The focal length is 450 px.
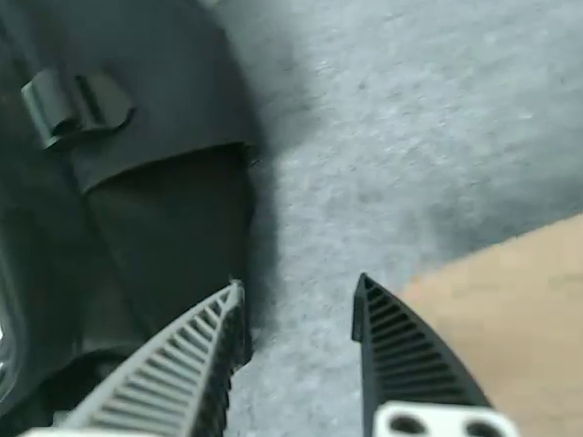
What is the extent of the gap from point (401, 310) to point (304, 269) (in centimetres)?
14.2

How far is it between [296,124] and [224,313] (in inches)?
7.67

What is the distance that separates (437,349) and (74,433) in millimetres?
72

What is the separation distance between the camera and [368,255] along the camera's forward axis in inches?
9.30

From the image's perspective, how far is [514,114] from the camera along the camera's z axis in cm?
21.9

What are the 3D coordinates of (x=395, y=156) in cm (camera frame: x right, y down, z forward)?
(5.7, -3.4, 24.6)

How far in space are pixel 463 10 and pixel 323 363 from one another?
0.205 m

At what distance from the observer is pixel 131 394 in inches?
3.42

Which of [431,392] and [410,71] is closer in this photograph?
[431,392]

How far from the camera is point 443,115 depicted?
238 mm

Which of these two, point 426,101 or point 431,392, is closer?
point 431,392

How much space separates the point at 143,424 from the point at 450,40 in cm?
24.4

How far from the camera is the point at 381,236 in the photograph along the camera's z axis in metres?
0.236

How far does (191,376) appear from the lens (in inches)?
3.64

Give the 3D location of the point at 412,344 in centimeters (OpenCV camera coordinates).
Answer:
(2.7, 2.8, 10.1)

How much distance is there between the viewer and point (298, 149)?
28.2cm

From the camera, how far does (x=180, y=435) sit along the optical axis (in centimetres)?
7.7

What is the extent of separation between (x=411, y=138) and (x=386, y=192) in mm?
32

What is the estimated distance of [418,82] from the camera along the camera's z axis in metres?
0.252

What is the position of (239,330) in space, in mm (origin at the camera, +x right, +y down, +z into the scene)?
(-14, 30, 122)
